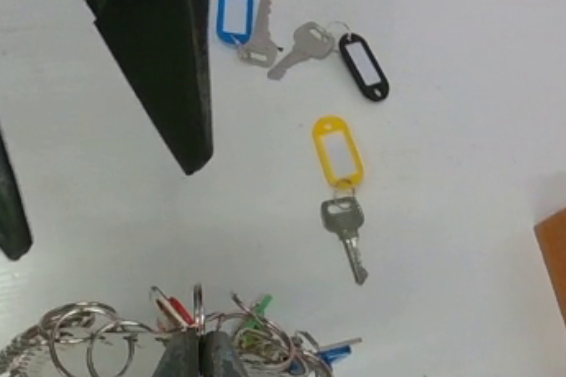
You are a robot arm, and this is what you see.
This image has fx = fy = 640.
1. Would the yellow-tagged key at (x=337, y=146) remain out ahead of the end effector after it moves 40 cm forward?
nope
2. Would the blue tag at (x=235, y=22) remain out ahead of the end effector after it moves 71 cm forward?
nope
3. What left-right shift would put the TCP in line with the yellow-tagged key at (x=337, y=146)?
right: 7.8 cm
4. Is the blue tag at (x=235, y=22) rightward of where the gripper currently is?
yep
